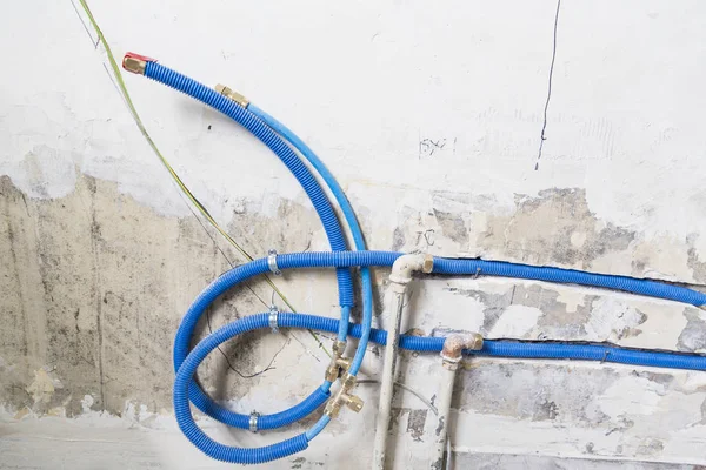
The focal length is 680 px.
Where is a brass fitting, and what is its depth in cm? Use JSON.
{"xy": [344, 398], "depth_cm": 99.0}
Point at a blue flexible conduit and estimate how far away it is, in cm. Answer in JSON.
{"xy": [351, 226], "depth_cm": 101.9}
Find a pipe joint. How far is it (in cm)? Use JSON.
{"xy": [408, 269], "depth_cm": 99.0}
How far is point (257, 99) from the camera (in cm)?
98.3
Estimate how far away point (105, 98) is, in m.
0.98
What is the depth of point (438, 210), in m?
1.03
